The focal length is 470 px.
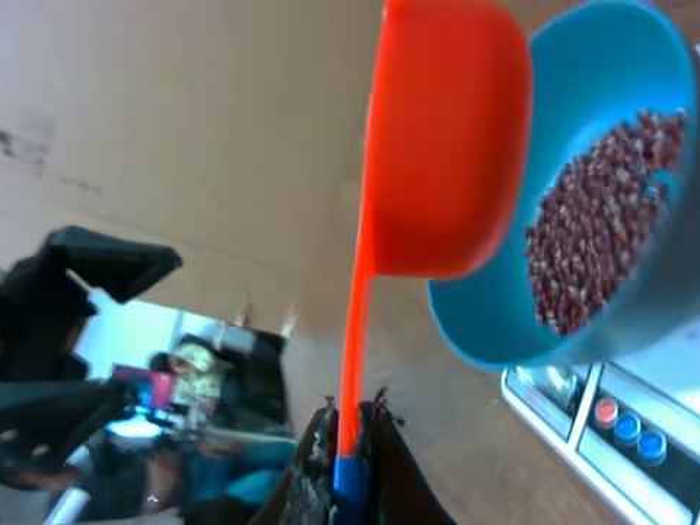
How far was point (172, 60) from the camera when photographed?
850 millimetres

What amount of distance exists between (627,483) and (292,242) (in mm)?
863

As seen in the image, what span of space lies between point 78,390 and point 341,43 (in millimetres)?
842

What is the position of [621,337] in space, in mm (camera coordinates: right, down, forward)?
(98, 27, 167)

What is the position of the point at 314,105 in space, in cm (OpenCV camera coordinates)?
(-7.0, -31.2, 94.3)

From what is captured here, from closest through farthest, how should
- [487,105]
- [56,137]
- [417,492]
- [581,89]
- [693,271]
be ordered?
[417,492] → [487,105] → [693,271] → [581,89] → [56,137]

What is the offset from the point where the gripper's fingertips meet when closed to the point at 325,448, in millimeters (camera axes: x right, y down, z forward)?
(-7, -6, -21)

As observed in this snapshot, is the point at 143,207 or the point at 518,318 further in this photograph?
the point at 143,207

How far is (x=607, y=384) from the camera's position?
240mm

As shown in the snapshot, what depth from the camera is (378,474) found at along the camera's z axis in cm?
6.7

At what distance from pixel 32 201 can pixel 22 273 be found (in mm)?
721

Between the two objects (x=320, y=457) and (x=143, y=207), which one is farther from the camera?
(x=143, y=207)

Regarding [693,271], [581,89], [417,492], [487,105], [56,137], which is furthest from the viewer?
[56,137]

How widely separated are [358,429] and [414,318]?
0.433 m

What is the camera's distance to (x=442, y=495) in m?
0.381

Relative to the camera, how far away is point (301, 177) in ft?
3.248

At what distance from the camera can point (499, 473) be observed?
326 mm

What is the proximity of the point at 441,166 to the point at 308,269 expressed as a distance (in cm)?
95.5

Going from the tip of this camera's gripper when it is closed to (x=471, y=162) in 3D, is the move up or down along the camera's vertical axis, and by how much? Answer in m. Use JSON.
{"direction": "up", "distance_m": 0.053}

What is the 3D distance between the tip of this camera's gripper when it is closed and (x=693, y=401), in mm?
177

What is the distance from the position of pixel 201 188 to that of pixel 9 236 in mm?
362

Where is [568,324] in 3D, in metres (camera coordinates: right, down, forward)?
(0.113, 0.032, 0.241)

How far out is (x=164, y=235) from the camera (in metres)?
0.963

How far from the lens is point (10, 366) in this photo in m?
0.280

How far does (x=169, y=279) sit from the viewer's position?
0.993m

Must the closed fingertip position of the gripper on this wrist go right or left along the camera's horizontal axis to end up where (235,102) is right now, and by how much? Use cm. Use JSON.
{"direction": "left", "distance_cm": 21.9}

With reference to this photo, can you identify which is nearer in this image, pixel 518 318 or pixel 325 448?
pixel 325 448
